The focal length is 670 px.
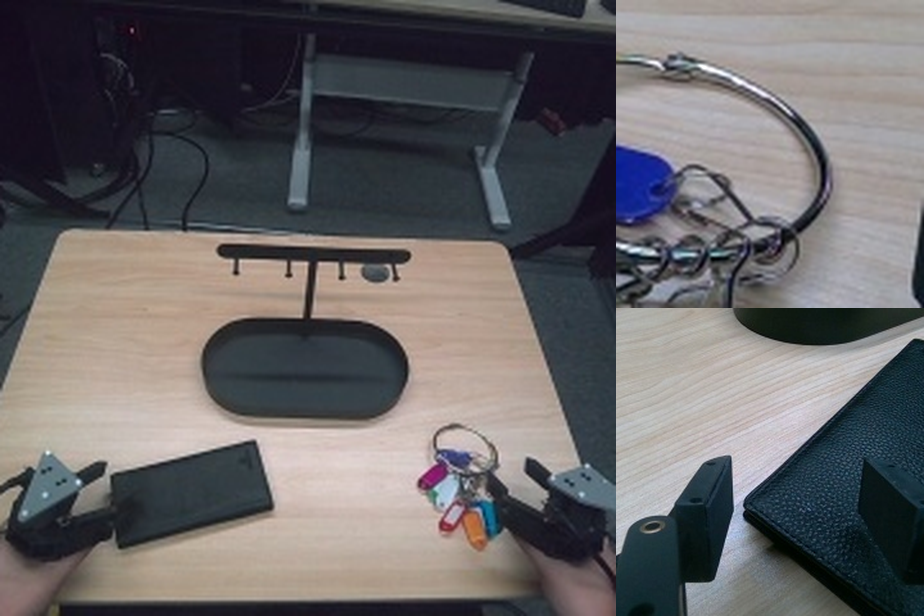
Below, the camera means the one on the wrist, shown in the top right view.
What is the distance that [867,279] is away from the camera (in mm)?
155

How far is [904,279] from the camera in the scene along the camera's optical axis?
156 millimetres

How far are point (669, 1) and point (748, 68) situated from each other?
0.044 m

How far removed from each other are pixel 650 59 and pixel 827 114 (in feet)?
0.183

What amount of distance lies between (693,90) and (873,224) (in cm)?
6.7

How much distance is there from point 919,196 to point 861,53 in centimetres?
5.9

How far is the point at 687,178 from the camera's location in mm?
170

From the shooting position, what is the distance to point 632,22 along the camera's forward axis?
0.218 m

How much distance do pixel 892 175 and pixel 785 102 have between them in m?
0.038

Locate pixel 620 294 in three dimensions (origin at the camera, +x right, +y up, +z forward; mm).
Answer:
(-32, -29, 136)

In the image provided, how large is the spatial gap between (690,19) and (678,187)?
0.078 metres

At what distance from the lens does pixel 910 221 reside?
16.9 centimetres

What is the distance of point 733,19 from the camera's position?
0.732 feet

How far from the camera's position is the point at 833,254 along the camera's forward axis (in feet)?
0.522

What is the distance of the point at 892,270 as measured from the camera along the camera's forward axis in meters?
0.158

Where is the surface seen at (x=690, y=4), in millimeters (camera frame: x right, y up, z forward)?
(-28, 51, 227)

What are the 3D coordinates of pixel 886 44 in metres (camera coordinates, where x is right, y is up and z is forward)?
(0.036, 0.035, 0.218)

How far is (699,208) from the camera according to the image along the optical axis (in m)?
0.163
